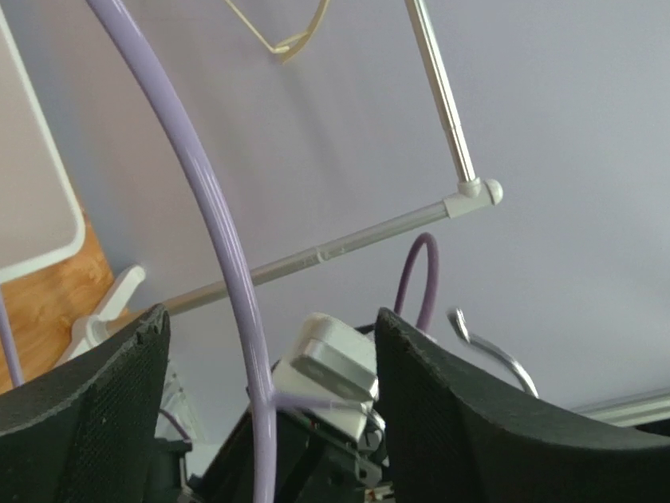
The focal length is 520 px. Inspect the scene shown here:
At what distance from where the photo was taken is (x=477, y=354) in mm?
850

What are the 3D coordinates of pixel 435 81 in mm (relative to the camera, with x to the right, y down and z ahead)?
(104, -180, 563)

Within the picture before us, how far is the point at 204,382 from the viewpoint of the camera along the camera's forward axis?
35.50 inches

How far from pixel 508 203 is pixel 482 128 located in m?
0.115

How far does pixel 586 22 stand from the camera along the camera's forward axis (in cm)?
72.5

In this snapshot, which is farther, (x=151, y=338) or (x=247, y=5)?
(x=247, y=5)

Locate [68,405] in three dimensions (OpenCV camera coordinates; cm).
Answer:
(-4.0, 2.3, 7.4)

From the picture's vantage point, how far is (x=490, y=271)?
0.817 meters

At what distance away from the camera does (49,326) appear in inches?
24.96

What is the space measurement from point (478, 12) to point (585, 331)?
49.4cm

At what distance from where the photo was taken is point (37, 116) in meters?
0.478

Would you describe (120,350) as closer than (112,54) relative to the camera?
Yes

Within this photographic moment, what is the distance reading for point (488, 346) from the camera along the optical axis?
835 mm

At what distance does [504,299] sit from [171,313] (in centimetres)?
49.8

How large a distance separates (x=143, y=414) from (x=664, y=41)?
83.3 centimetres

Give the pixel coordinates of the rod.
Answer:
(218, 222)

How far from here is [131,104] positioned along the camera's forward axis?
0.788m

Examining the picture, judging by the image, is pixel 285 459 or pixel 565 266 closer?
pixel 285 459
